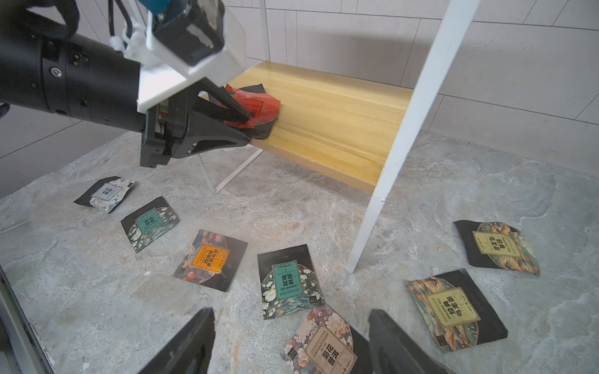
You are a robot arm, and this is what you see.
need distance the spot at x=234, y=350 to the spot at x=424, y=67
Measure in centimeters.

Looks like 31.0cm.

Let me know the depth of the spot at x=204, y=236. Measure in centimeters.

The camera is 36.1cm from the spot at x=204, y=236.

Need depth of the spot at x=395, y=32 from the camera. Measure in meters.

Looks like 0.456m.

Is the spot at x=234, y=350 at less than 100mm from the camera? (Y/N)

N

